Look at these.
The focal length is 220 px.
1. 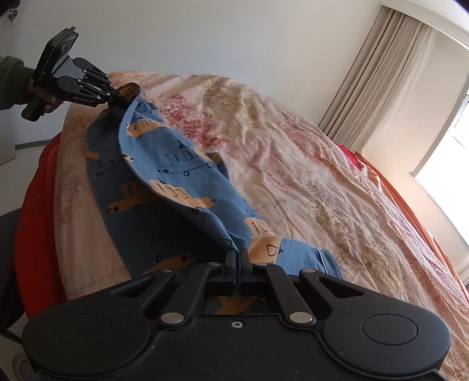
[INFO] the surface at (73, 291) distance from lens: 168 millimeters
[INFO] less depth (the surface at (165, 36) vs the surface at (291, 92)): The surface at (165, 36)
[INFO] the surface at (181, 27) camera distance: 1053 millimeters
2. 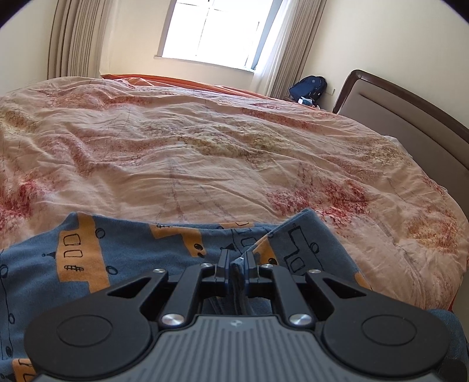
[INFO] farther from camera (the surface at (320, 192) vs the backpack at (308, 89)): The backpack at (308, 89)
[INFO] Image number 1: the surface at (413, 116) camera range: 1744 millimeters
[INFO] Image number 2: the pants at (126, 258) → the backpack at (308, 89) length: 2554 millimeters
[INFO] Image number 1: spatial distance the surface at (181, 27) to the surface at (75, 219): 1440 millimeters
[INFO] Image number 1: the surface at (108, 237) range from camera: 214 millimeters
